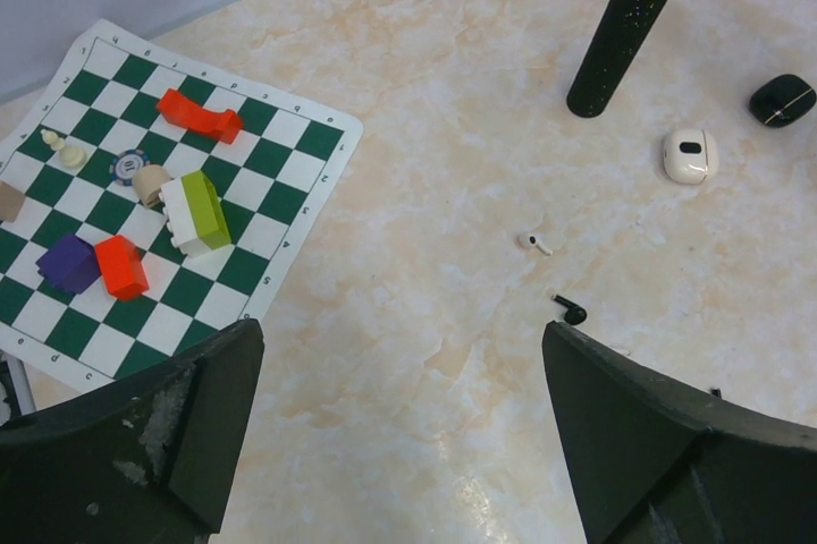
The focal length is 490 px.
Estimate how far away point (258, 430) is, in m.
0.398
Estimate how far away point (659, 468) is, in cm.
8.1
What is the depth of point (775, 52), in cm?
49.5
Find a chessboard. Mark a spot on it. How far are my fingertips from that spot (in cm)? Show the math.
Where the fingertips would meet: pixel (398, 335), depth ≈ 14.9 cm
Chessboard: pixel (91, 337), depth ≈ 42.6 cm
Ahead = object depth - fingertip depth = 42.6 - 14.9 = 27.7 cm
Right of the fingertips ≈ -26.9 cm
Down from the fingertips ≈ 3.8 cm
Straight-line distance = √(ahead² + right² + down²) = √(27.7² + (-26.9)² + 3.8²) = 38.8 cm
